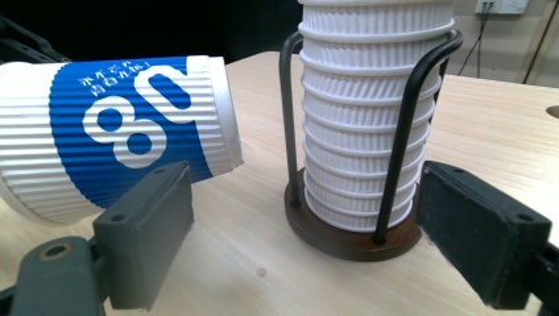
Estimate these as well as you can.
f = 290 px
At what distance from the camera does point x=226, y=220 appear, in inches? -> 8.9 in
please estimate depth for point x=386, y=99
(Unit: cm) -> 13.8 cm
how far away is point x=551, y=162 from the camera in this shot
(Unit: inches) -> 10.0 in
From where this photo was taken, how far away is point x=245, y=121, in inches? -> 14.6 in
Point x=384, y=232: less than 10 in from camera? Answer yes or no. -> Yes
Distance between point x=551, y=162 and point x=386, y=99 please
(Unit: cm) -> 22.5 cm
